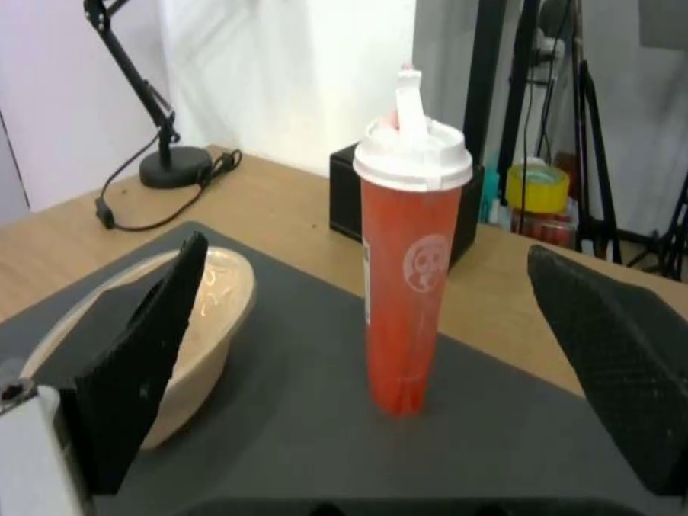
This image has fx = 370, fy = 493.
Given pixel (x=151, y=209) and pixel (x=43, y=44), the farther one from the lens is pixel (x=43, y=44).
The distance separating pixel (x=151, y=209) and pixel (x=57, y=446) is roughly 68 centimetres.
In this photo, of pixel (x=256, y=459) and pixel (x=669, y=41), the one closer to the camera is pixel (x=256, y=459).
Of pixel (x=17, y=82) and pixel (x=57, y=446), the camera is closer to pixel (x=57, y=446).
Pixel (x=675, y=114) is at a depth of 201 centimetres.
Going straight from pixel (x=43, y=44) to pixel (x=675, y=114) covers 277 centimetres.
